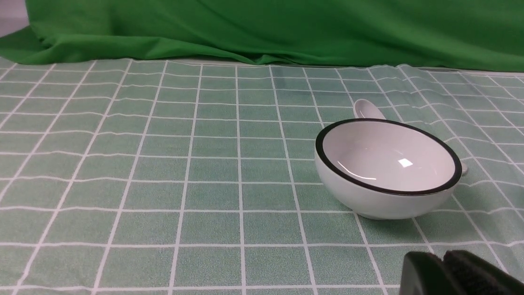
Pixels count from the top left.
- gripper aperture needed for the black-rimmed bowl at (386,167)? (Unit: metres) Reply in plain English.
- A gripper closing on the black-rimmed bowl at (386,167) needs an opening of about 0.112 metres.
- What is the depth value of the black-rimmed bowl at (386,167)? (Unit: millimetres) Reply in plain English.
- Measured from the camera, the black-rimmed bowl at (386,167) is 378 millimetres away.
